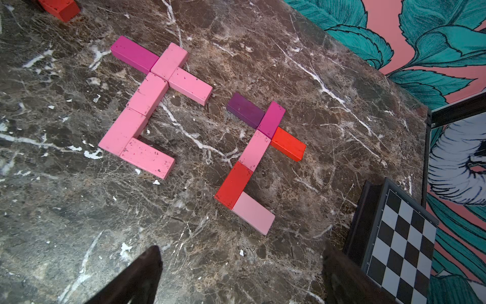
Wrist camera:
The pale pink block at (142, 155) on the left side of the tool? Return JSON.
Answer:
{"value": true}
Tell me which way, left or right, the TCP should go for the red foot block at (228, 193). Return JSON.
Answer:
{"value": "left"}
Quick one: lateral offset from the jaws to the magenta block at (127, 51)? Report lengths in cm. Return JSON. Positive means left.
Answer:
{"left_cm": 17.0}
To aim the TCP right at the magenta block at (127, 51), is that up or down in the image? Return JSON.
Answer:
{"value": "up"}
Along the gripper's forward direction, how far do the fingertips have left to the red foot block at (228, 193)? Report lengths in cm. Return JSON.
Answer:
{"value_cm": 13.3}
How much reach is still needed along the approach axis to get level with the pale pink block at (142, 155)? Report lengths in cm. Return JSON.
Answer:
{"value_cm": 13.7}
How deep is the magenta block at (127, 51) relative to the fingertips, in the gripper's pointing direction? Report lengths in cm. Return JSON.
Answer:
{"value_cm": 22.5}
